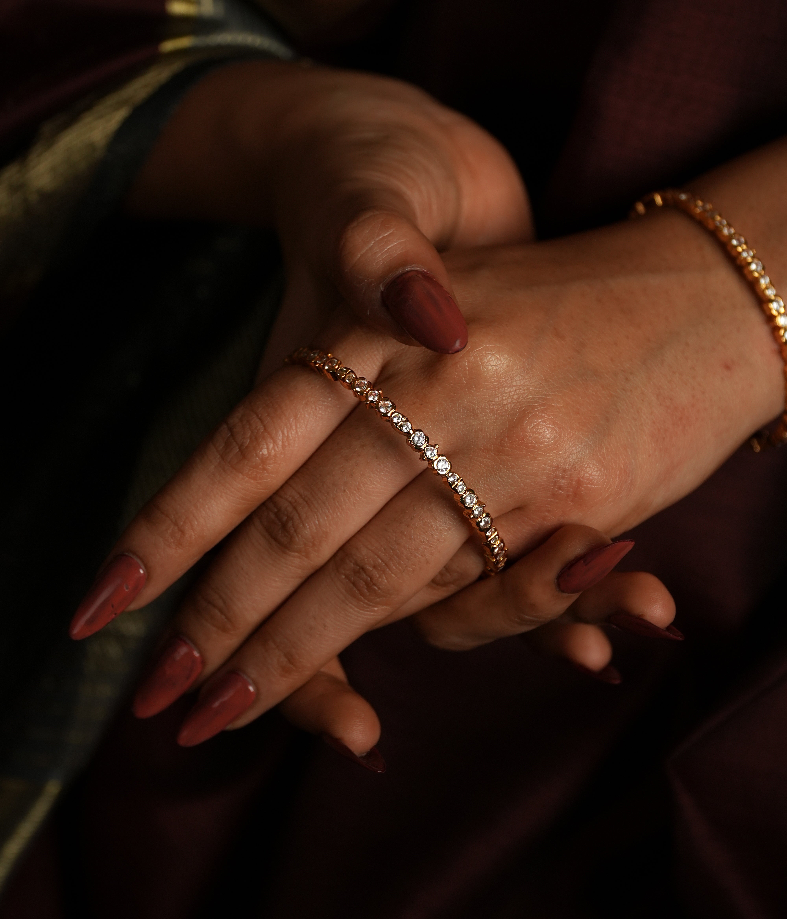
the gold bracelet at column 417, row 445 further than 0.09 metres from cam yes
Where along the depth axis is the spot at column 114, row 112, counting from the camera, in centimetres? around 30.8 centimetres
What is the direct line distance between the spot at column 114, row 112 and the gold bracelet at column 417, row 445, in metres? around 0.144 metres
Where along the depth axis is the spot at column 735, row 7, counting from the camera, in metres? around 0.265 metres
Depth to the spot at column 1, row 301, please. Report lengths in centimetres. around 31.2 centimetres
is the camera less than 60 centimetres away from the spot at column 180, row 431 yes
